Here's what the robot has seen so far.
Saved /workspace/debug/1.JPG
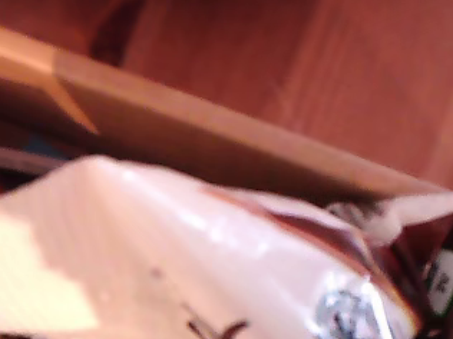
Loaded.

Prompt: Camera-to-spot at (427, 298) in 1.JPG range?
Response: ~115 mm.

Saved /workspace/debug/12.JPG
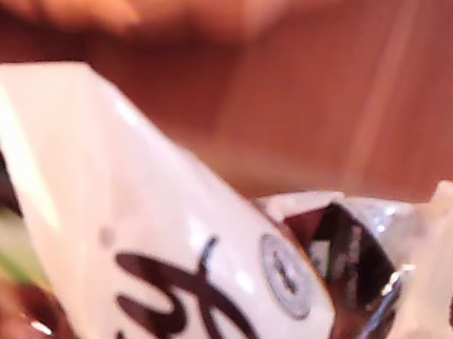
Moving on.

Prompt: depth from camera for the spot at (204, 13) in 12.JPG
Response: ~195 mm.

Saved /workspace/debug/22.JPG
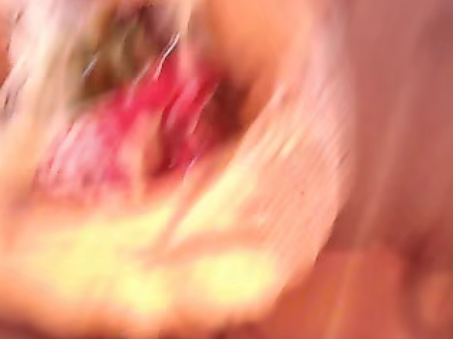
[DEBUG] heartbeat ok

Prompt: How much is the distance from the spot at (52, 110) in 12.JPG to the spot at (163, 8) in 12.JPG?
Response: ~104 mm.

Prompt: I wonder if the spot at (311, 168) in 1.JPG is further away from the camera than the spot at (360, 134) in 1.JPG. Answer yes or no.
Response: No.

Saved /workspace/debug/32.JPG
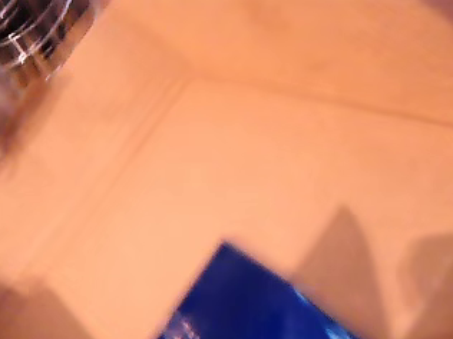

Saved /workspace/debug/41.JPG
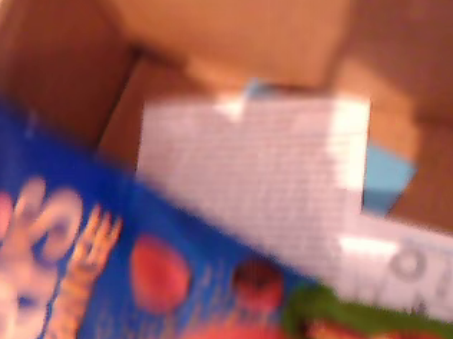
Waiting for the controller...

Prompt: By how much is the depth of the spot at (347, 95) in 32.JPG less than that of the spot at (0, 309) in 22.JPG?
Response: 55 mm.

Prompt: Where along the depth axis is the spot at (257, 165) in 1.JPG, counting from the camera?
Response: ~138 mm.

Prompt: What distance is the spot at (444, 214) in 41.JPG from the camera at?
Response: ~180 mm.

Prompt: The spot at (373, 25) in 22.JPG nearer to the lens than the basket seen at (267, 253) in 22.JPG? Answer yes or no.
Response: No.

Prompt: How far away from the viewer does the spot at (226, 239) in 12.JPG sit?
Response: ~87 mm.

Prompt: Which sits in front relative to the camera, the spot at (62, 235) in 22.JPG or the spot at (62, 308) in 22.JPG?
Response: The spot at (62, 235) in 22.JPG.

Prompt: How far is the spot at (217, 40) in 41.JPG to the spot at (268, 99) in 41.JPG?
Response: ~25 mm.

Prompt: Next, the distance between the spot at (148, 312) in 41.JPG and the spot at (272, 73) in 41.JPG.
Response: ~91 mm.

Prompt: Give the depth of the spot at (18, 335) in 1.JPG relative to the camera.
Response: ~135 mm.

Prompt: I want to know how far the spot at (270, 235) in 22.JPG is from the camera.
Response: ~255 mm.

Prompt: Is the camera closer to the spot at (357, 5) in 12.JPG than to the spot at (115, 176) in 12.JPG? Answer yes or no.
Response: No.

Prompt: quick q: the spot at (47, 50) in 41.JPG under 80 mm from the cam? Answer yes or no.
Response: No.

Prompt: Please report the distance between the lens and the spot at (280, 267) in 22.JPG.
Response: ~275 mm.

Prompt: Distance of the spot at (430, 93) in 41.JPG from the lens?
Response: ~177 mm.

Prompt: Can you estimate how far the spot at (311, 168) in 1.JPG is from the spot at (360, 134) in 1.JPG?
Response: ~72 mm.

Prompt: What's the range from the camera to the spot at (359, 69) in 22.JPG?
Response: ~407 mm.

